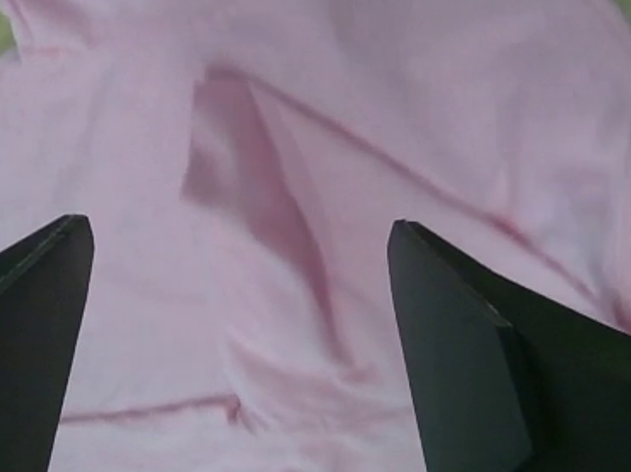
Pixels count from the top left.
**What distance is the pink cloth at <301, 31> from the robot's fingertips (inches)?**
5.3 inches.

